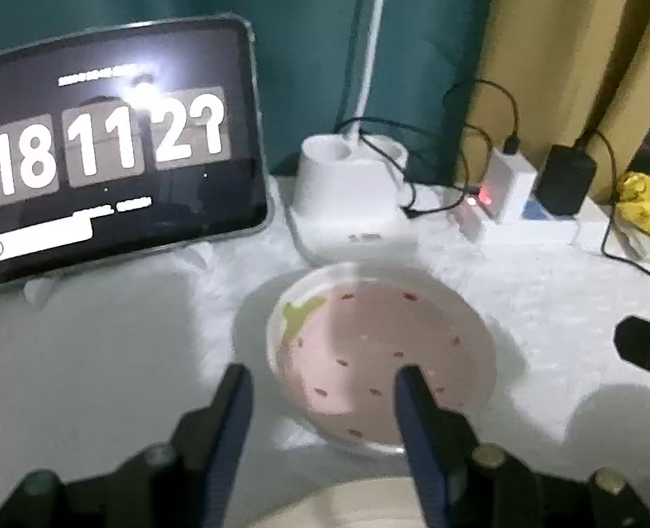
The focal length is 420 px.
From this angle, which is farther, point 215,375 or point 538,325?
point 538,325

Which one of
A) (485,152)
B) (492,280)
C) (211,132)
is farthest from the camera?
(485,152)

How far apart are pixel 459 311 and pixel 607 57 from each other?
343 millimetres

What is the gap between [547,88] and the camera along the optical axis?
0.34 metres

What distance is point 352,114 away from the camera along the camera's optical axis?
347 mm

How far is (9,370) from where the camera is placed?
0.705 feet

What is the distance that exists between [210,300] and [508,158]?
0.917ft

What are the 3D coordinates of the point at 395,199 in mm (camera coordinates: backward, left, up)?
(-359, -61, 57)

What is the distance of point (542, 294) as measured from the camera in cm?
33.2

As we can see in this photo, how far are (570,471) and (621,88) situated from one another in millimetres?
376

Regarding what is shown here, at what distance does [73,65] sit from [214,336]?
227 mm

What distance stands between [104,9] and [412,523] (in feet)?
1.41

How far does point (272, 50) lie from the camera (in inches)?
12.30

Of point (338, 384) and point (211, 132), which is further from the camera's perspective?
point (211, 132)

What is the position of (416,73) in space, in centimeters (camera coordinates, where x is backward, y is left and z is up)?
(-37.8, -9.1, 18.9)

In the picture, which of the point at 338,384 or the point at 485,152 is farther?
the point at 485,152

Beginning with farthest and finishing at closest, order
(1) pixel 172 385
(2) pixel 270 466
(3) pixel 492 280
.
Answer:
1. (3) pixel 492 280
2. (1) pixel 172 385
3. (2) pixel 270 466

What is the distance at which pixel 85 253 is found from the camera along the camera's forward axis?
0.906 feet

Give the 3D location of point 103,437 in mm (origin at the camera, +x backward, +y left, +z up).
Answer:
(-199, 126, -98)

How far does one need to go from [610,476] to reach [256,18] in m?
0.35

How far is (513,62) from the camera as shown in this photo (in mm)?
336

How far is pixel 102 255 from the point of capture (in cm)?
28.3

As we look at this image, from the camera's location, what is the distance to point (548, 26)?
0.964 feet
